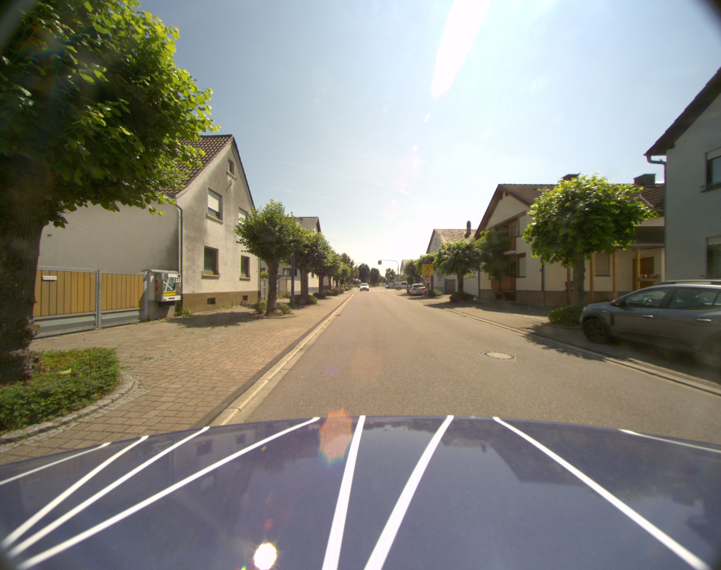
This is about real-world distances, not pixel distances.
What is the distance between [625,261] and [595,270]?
1.82 meters

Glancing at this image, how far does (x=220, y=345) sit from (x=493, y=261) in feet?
62.4

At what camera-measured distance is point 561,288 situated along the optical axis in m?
15.0

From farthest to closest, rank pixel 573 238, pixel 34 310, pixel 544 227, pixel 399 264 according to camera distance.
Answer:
1. pixel 399 264
2. pixel 544 227
3. pixel 573 238
4. pixel 34 310

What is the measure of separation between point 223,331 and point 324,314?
618cm

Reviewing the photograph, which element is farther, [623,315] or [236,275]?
[236,275]

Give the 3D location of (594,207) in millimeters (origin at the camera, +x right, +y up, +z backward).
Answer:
(6892, 2261, -7568)

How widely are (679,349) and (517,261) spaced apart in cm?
1692

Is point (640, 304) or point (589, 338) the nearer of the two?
point (640, 304)

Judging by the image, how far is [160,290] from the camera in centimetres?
924

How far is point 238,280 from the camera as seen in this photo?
15.4 metres

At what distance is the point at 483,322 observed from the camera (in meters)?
11.8

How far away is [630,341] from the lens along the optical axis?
5548 millimetres

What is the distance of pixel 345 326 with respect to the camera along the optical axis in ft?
33.9

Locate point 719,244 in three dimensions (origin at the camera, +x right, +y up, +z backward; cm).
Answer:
(1077, 121, -767)

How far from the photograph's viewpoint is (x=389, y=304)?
2085 cm

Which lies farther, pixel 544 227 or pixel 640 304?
pixel 544 227

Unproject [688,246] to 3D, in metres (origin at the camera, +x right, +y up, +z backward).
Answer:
(10.73, 1.24, -8.37)

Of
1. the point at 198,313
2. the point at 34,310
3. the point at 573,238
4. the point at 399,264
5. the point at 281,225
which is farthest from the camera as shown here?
the point at 399,264

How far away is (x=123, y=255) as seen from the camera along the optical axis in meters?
10.4

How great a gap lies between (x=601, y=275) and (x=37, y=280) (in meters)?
23.2

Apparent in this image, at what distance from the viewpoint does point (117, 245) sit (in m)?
10.4

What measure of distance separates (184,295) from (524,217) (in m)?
20.1
